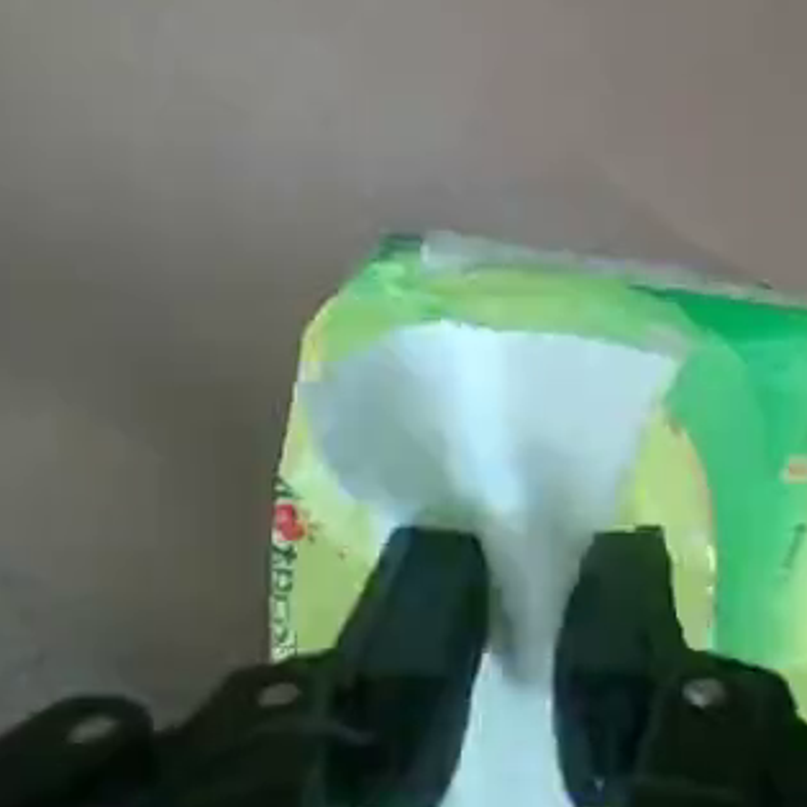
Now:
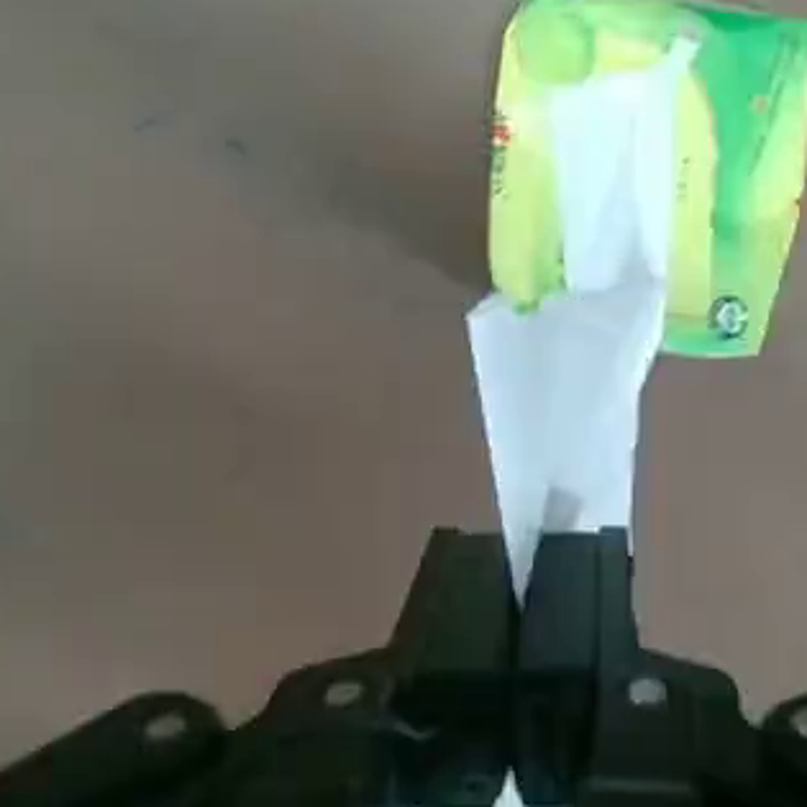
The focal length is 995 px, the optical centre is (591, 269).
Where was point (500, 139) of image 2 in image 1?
[285, 537]
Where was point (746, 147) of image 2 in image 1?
[773, 544]
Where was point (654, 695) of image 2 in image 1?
on the gripper
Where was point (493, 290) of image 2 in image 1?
hidden
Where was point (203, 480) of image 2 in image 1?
out of view
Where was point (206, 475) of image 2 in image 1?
out of view
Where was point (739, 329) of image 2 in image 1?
out of view
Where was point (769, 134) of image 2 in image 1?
out of view
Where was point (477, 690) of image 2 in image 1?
on the gripper
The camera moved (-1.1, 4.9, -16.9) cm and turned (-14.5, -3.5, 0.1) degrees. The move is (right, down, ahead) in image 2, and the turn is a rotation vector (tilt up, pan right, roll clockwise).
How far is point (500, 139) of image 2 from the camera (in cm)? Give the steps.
Match in image 1: (285, 537)
Lens distortion: small
With the camera's turn undone = (285, 537) rotated by (14.5, 3.5, -0.1) degrees = (360, 277)
Disparity in x = 360 - 500 = -140 px
Pixels from centre = 360 - 591 = -231 px
Depth = (focal length · move right - pixels from centre · move ahead) / disparity = (995 · (-1.1) - (-231) · (-16.9)) / (-140) = (-1094.5 - 3903.9) / (-140) = -4998.4 / (-140) = 35.7 cm
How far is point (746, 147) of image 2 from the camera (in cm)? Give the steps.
Match in image 1: (773, 544)
Lens distortion: small
With the camera's turn undone = (773, 544) rotated by (14.5, 3.5, -0.1) degrees = (829, 287)
Disparity in y = 287 - 147 = 140 px
Pixels from centre = 287 - 269 = 18 px
Depth = (focal length · move down - pixels from centre · move ahead) / disparity = (995 · 4.9 - 18 · (-16.9)) / 140 = (4875.5 - (-304.2)) / 140 = 5179.7 / 140 = 37.0 cm
